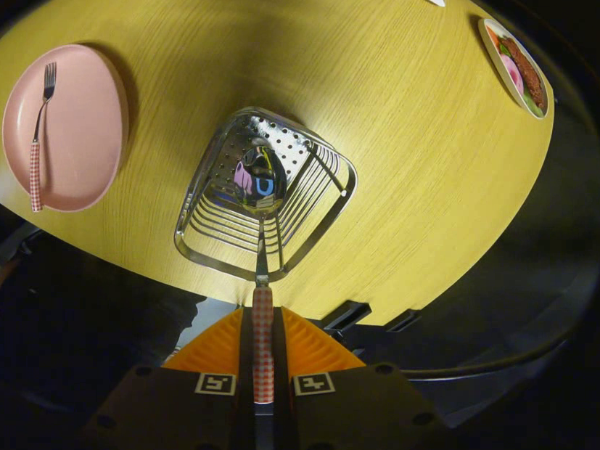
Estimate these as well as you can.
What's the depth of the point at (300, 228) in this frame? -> Approx. 25.1 centimeters.
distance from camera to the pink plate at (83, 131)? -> Approx. 14.4 centimeters.
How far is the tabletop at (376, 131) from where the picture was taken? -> Approx. 19.6 centimeters.
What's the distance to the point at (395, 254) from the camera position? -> Approx. 30.0 centimeters.
